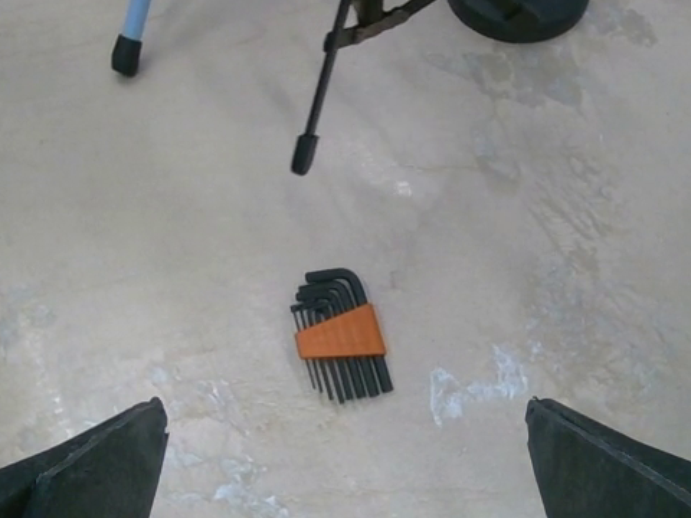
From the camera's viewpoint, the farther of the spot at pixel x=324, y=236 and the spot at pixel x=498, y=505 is the spot at pixel x=324, y=236.
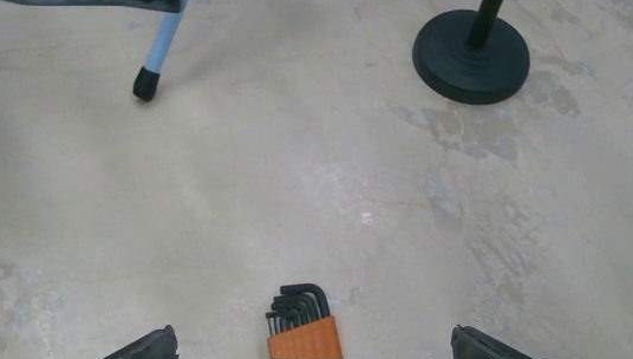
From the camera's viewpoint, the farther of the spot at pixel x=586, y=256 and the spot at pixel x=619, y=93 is the spot at pixel x=619, y=93.
